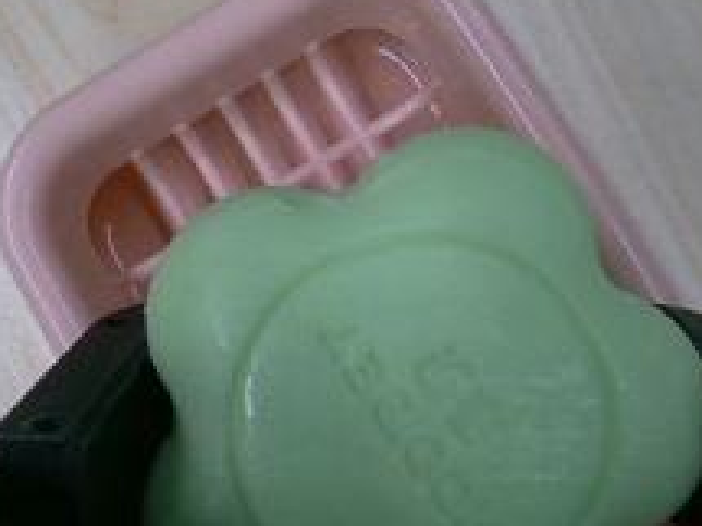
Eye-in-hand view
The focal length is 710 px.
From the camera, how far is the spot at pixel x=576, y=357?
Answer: 0.070 m from the camera.
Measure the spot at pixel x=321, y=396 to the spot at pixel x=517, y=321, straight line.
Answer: 0.021 m
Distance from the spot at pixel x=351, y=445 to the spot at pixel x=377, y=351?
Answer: I get 0.010 m.
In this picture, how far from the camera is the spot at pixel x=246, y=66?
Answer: That's 0.114 m.
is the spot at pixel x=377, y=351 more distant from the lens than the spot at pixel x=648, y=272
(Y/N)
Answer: N
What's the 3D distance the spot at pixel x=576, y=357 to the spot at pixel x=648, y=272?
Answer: Roughly 0.027 m in a straight line.
